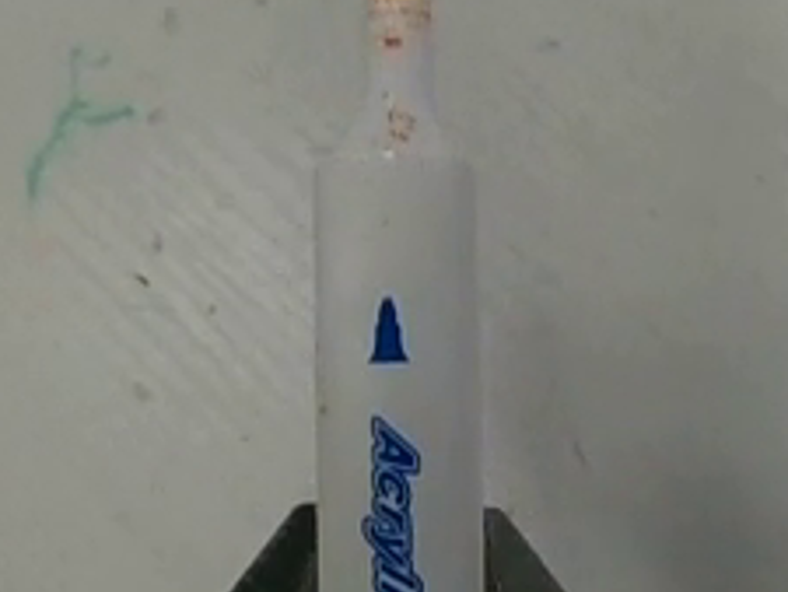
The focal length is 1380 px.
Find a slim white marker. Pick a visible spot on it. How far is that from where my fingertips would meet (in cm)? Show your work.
Where the fingertips would meet: pixel (403, 475), depth ≈ 14.9 cm
Slim white marker: pixel (401, 306), depth ≈ 10.3 cm
Ahead = object depth - fingertip depth = 10.3 - 14.9 = -4.6 cm
Right of the fingertips ≈ 0.0 cm
Down from the fingertips ≈ -1.8 cm
Distance = √(ahead² + right² + down²) = √((-4.6)² + 0.0² + (-1.8)²) = 4.9 cm
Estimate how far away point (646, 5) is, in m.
0.20
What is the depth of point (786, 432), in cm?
19.2
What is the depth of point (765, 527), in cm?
19.3
